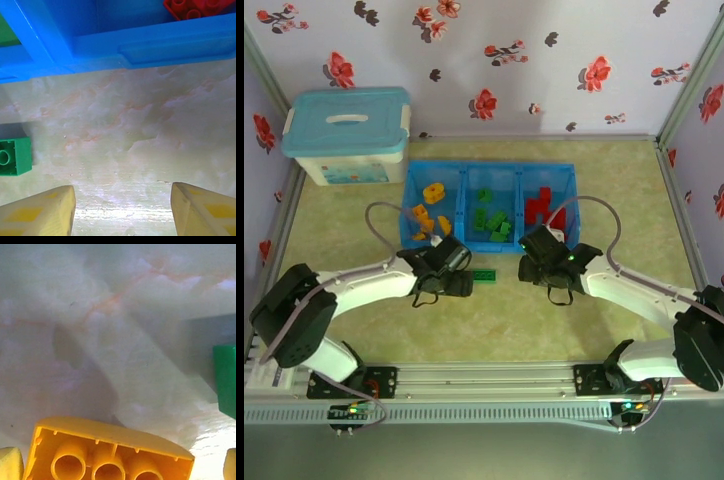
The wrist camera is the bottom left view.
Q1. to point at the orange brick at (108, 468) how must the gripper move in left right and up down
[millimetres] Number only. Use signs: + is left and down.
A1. +6, +16

